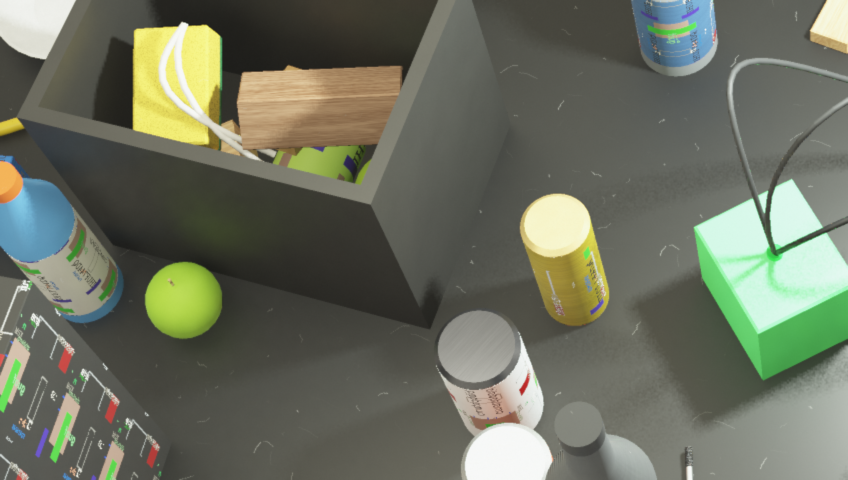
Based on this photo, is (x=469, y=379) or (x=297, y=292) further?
(x=297, y=292)

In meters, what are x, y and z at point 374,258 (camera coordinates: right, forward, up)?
(-0.038, 1.477, -0.014)

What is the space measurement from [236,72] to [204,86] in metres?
0.197

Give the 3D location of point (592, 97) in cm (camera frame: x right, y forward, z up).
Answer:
(14.4, 164.5, 12.2)

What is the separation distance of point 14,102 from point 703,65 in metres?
0.626

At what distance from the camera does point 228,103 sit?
171.4cm

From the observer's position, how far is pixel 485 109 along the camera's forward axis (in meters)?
1.577

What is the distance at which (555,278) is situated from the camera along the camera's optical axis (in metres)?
1.472

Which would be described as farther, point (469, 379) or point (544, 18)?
point (544, 18)

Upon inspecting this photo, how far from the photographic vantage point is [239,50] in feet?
5.514

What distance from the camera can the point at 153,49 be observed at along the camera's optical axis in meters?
1.541

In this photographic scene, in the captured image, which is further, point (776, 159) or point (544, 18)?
point (544, 18)

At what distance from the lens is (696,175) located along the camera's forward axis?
62.66 inches

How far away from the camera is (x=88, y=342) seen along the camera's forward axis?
5.363ft

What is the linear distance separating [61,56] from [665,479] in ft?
1.872

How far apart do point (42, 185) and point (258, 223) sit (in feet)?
0.585

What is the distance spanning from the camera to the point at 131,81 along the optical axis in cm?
161.0
